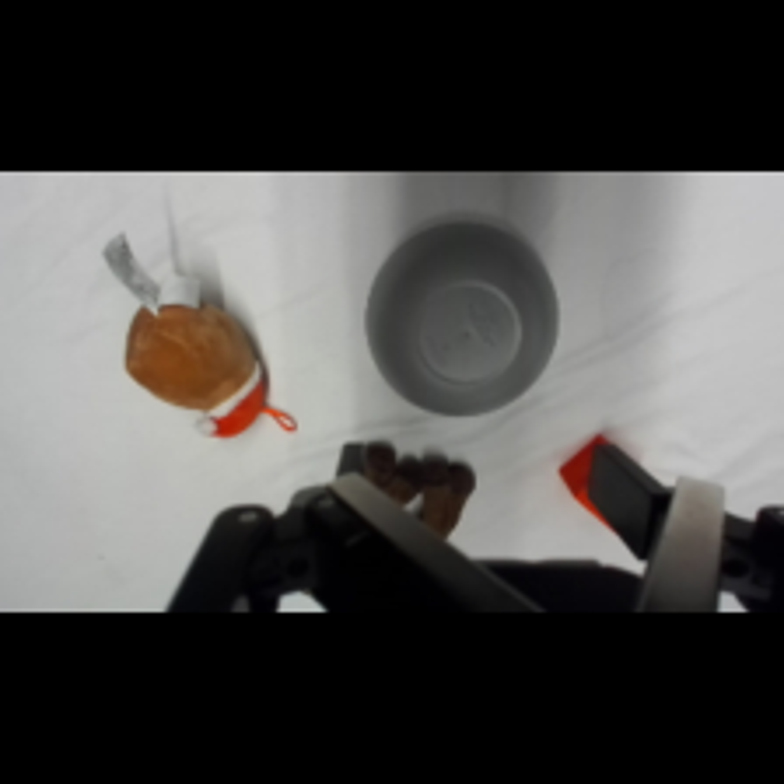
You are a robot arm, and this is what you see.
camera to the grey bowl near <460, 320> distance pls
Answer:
33.4 cm
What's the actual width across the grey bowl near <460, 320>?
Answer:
15.7 cm
